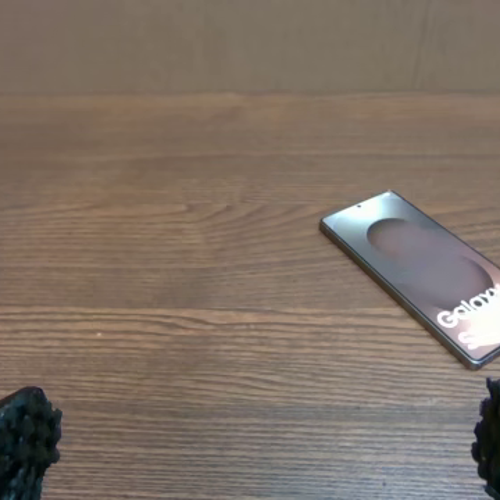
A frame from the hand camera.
How far must you still advance to be level with the phone at column 472, row 304?
Around 0.182 metres
Determine the left-right offset of the phone at column 472, row 304 from the fingertips.
0.133 metres to the right
